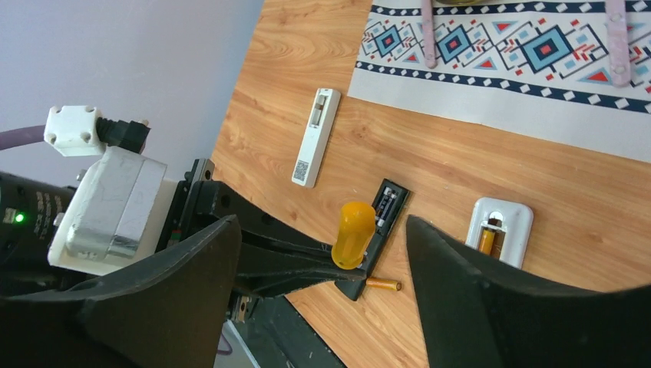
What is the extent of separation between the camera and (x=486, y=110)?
1.087 feet

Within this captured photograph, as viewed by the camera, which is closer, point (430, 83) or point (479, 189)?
point (479, 189)

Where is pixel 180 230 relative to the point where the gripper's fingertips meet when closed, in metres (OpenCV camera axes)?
(-0.070, 0.008, 0.028)

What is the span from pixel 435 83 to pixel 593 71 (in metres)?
0.144

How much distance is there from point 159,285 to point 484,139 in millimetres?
334

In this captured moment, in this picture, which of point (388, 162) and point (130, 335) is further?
point (388, 162)

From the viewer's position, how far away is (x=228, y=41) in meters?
0.739

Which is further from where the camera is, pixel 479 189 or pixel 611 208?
pixel 479 189

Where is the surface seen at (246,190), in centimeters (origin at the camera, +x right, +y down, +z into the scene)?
(-14.5, 1.6, 63.7)

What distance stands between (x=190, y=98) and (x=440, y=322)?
0.756 meters

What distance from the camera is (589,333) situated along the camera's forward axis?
0.047m

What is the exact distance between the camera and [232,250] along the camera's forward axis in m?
0.133

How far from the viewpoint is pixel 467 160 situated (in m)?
0.343

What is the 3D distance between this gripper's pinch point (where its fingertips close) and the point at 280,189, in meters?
0.416

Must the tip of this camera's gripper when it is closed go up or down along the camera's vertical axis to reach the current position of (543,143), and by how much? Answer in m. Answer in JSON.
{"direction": "up", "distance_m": 0.053}

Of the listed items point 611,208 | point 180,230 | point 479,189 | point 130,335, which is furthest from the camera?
point 479,189

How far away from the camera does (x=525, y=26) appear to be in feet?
1.044

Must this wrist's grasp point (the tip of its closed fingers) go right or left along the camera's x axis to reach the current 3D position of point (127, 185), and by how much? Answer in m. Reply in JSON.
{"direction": "left", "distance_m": 0.071}

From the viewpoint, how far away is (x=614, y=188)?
0.256 meters

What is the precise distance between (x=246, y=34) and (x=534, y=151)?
665 millimetres

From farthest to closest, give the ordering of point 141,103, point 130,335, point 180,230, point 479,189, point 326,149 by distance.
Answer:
point 141,103
point 326,149
point 479,189
point 180,230
point 130,335

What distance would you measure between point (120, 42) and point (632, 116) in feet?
2.494

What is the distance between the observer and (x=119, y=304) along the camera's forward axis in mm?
61

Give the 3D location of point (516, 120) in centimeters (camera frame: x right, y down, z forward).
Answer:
(18.5, -5.9, 31.2)

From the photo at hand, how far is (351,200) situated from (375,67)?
0.604 feet

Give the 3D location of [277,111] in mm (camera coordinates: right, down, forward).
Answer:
(-82, -130, 606)

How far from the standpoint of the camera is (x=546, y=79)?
300 mm
